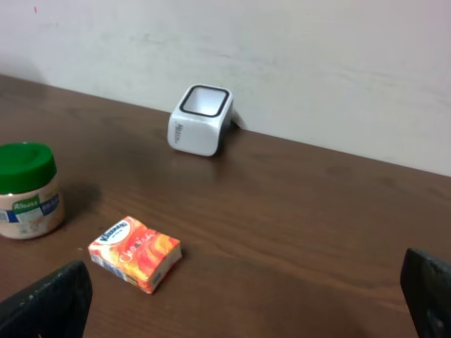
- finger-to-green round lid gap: 11.4 inches
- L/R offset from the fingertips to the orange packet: Left: 3.8 inches
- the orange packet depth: 11.1 inches
